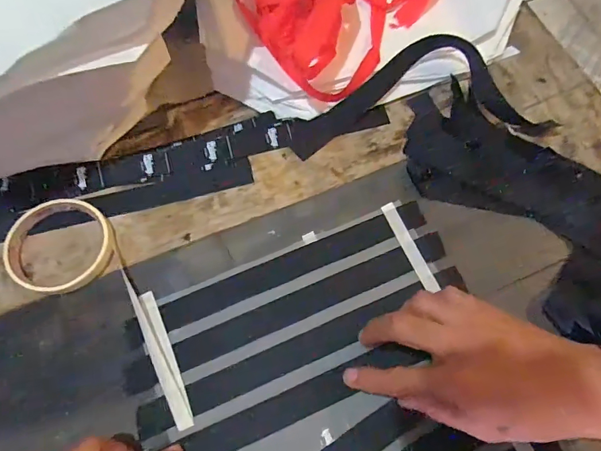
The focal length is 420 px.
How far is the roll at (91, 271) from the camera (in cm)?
37.1
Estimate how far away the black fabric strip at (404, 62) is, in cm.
42.7
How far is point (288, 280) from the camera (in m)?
0.374
